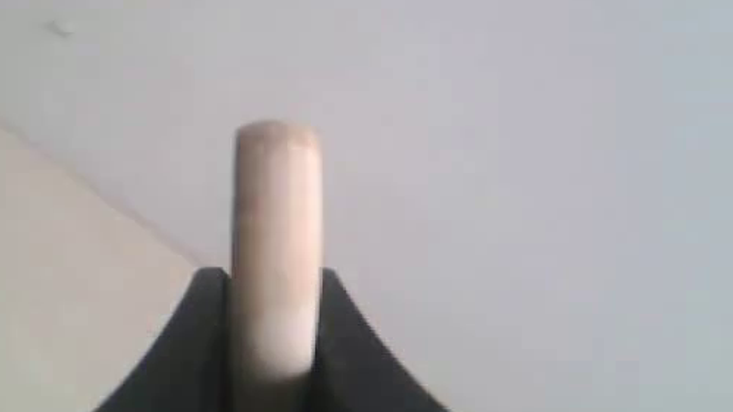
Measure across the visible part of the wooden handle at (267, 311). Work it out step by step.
Actual span ≈ 1.1 cm
Edge pixels: (230, 310), (316, 313)
Span in pixels = √((316 - 230)² + (313 - 310)²) = 86 px
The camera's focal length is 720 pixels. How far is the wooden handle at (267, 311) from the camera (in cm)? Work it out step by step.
Depth = focal length × actual span / span in pixels = 720 × 1.1 / 86 = 9.2 cm
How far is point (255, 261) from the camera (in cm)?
8.7
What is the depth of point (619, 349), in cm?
48.7
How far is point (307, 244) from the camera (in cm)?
8.8
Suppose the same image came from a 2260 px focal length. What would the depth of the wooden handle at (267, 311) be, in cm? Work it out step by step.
Depth = focal length × actual span / span in pixels = 2260 × 1.1 / 86 = 28.9 cm
